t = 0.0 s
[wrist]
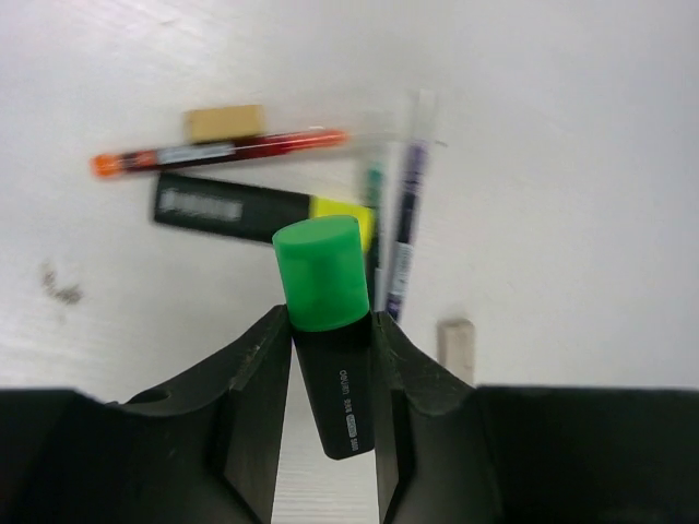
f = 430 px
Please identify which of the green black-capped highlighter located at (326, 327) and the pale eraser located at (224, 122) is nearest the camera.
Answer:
The green black-capped highlighter.
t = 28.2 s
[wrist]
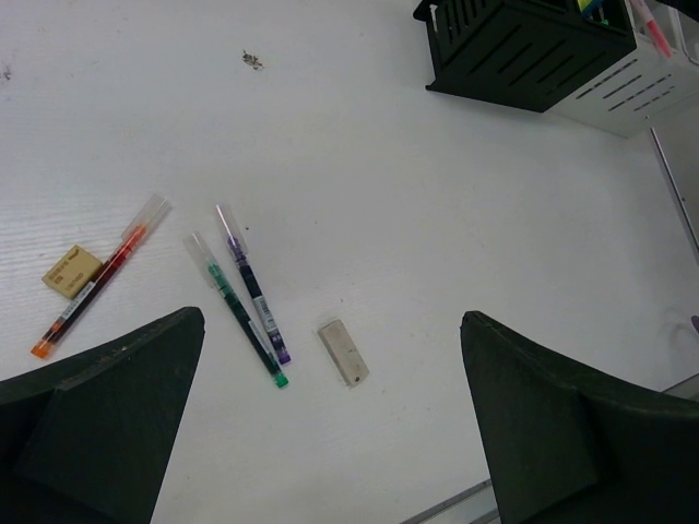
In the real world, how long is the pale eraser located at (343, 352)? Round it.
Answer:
About 6 centimeters.
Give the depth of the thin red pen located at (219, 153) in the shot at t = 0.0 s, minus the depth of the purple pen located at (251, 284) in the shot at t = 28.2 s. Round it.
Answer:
-15 centimeters.
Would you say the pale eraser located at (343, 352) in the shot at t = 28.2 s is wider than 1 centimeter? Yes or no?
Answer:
Yes.
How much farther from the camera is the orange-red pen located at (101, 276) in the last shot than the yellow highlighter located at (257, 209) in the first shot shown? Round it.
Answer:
10 centimeters.
